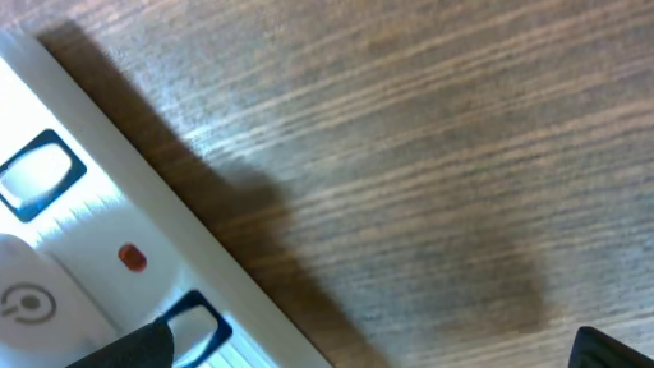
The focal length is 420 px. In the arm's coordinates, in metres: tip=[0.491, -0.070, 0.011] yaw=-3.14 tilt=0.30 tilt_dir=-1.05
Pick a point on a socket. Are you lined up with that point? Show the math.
Socket: pixel (83, 235)
Spot straight below the gripper: (382, 308)
Error right in the picture ≈ -0.072 m
Error up in the picture ≈ 0.022 m
Picture right, in the arm's axes = (cos(yaw), sin(yaw)) = (cos(-3.14), sin(-3.14)) = (-1.000, -0.002)
Picture up, in the arm's axes = (-sin(yaw), cos(yaw)) = (0.002, -1.000)
Move = error right · picture right + error up · picture up = -0.072 · (-1.000, -0.002) + 0.022 · (0.002, -1.000) = (0.072, -0.022) m
Target = tip + move = (0.491, -0.070) + (0.072, -0.022) = (0.563, -0.092) m
Length of the move = √(0.072² + (-0.022)²) = 0.075 m
Lined up (within 0.02 m)? 0.075 ≥ 0.02, so no
